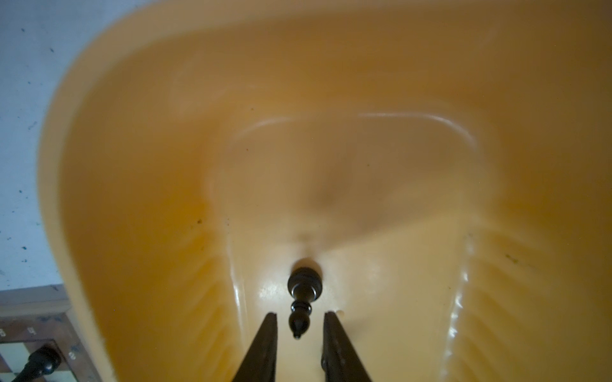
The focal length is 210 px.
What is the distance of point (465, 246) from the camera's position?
0.363 ft

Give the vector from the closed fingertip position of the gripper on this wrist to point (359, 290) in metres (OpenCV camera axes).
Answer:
(0.035, -0.002, 0.030)

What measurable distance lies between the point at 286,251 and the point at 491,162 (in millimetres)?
106

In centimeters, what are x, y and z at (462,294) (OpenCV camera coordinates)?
(9.0, 4.8, 11.8)

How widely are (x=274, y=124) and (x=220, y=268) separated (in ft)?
0.27

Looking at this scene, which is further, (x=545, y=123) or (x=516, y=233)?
(x=516, y=233)

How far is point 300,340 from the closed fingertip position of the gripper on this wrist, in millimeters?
56

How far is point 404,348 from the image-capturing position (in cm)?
13.4

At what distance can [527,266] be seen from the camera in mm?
88

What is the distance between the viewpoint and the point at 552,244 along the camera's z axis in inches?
3.12

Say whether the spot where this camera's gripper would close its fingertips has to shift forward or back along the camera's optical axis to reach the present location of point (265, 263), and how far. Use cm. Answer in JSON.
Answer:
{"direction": "forward", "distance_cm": 3.0}

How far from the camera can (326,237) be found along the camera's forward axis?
0.12m

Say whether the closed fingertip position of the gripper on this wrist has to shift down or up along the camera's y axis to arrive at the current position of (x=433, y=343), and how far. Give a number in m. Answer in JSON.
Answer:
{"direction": "down", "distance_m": 0.030}

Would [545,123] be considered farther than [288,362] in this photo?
No

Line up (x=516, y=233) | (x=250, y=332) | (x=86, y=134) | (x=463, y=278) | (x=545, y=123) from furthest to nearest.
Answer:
(x=250, y=332)
(x=463, y=278)
(x=516, y=233)
(x=545, y=123)
(x=86, y=134)

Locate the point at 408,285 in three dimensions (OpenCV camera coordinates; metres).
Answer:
(0.061, 0.044, 0.121)

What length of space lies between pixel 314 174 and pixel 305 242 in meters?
0.04

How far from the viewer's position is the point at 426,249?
4.47 inches

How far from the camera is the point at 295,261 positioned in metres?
0.12

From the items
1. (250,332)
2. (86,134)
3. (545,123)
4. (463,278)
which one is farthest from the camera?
(250,332)

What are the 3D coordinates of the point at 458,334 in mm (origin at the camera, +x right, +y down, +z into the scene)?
(92, 72, 124)

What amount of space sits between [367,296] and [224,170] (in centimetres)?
10.4

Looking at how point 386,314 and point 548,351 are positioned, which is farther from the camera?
point 386,314

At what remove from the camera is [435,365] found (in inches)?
5.32

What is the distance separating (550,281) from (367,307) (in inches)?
3.07

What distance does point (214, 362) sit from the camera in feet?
0.40

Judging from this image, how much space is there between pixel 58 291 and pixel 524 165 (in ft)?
0.92
